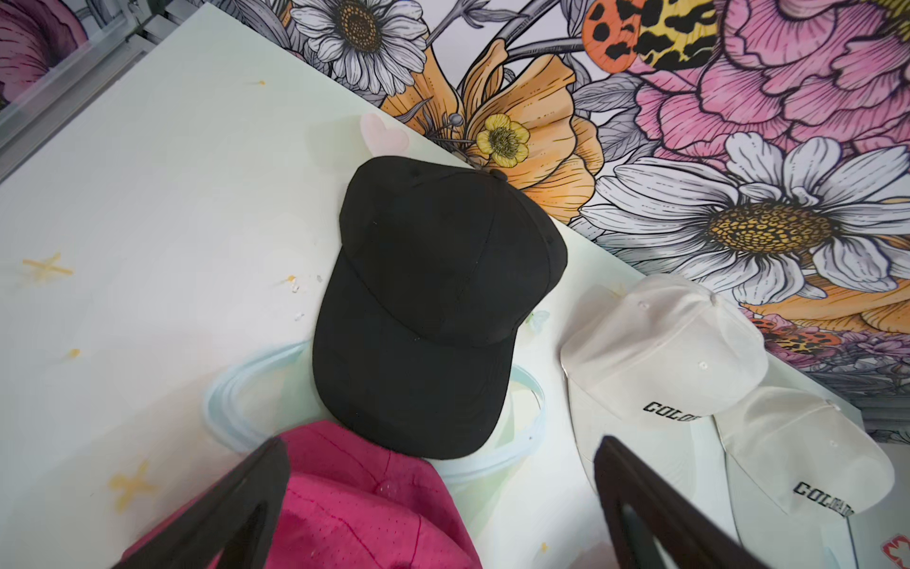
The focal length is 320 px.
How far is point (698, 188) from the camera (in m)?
0.31
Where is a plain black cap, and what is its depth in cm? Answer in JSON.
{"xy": [450, 261], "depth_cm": 22.5}
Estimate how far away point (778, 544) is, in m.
0.36
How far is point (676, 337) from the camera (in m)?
0.28
